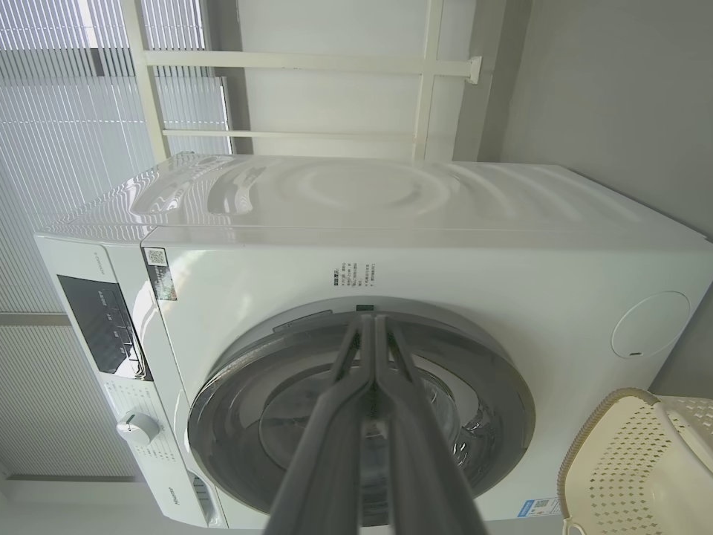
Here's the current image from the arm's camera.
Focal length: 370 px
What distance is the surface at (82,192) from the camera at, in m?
1.171 metres.
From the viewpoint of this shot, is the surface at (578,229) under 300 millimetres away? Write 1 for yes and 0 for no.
0
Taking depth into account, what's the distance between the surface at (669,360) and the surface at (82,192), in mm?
1552 millimetres.
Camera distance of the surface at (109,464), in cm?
184.9 centimetres.
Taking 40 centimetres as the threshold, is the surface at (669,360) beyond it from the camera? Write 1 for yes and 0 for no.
1
